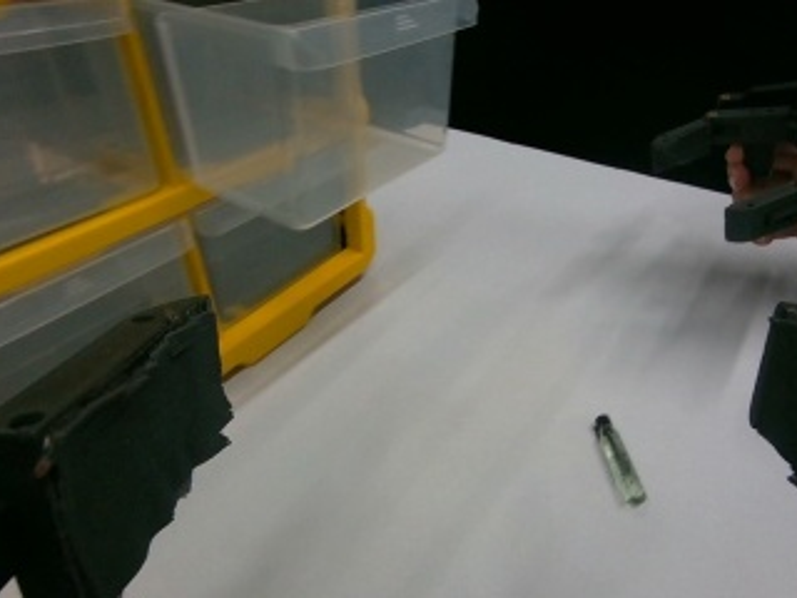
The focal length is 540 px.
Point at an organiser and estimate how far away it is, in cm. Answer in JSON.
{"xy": [305, 88], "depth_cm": 20.0}
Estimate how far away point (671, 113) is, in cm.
54.9
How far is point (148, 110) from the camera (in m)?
0.236
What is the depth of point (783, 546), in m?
0.244
